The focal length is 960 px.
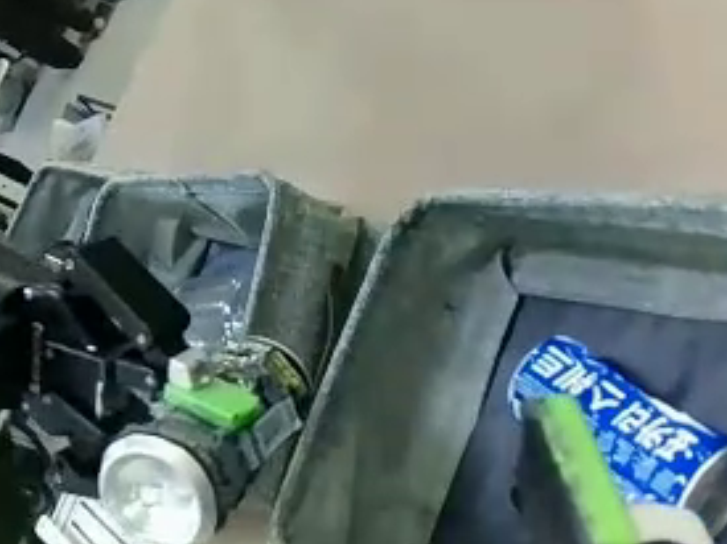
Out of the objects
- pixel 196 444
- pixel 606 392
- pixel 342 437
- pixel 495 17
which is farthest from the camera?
pixel 495 17

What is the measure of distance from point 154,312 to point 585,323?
0.779 ft

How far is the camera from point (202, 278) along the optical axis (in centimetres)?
85.7

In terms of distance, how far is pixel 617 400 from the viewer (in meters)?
0.438

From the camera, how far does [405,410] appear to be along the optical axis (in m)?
0.563

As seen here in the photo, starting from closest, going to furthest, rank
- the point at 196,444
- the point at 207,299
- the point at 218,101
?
the point at 196,444 → the point at 207,299 → the point at 218,101

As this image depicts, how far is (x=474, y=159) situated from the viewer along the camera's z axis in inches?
25.80

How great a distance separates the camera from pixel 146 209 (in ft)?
2.763

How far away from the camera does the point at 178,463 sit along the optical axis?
35.6 centimetres

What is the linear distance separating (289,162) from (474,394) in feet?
1.178

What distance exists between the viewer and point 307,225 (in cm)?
62.4

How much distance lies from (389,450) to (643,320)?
0.554 feet

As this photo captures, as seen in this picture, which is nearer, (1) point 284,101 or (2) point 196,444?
(2) point 196,444

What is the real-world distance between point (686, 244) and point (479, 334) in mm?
158

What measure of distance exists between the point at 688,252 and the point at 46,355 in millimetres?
313

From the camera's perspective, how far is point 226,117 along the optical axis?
3.236 feet

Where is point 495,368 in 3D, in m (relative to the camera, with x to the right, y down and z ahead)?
(0.078, 0.058, 0.556)

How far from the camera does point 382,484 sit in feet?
1.817

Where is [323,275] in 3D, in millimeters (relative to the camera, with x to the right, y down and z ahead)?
(-26, 3, 633)

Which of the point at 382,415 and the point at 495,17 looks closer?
the point at 382,415

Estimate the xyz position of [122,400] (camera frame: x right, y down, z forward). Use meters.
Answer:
(-0.109, 0.060, 0.422)

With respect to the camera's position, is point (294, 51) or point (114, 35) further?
point (114, 35)

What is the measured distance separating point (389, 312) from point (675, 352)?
166 millimetres
